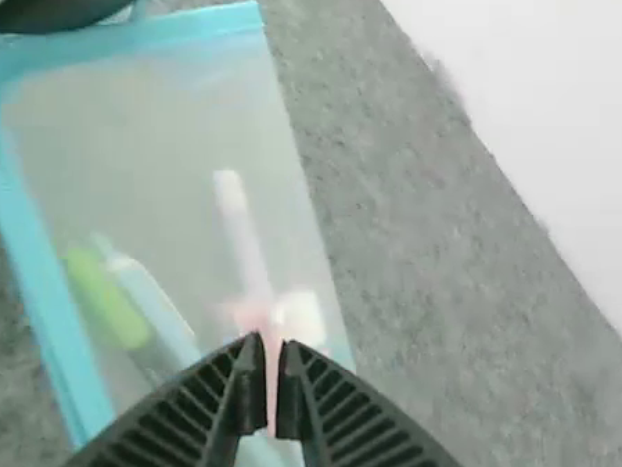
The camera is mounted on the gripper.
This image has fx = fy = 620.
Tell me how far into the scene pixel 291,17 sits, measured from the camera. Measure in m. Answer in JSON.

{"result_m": 0.444}

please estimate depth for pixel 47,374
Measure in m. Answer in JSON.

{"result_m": 0.251}

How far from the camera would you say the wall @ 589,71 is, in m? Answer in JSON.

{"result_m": 0.458}

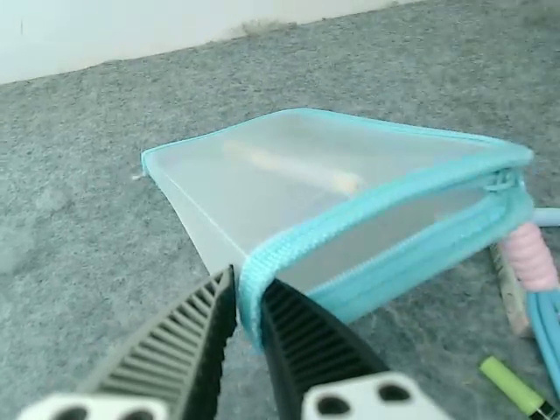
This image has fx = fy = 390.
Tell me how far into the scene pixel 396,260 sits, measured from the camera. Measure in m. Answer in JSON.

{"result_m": 0.131}

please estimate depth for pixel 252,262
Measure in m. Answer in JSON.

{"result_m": 0.115}

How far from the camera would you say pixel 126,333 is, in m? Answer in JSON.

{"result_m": 0.214}

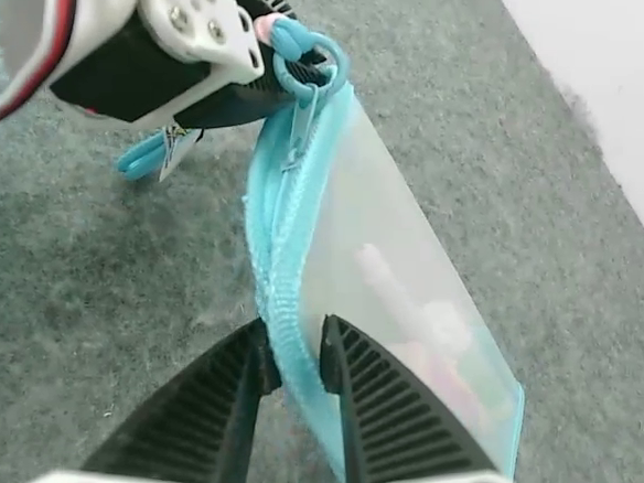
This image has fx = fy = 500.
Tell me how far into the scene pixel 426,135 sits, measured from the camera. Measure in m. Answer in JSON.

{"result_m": 0.343}

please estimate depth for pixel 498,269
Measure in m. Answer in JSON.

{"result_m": 0.323}

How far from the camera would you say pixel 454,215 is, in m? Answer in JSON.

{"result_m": 0.325}

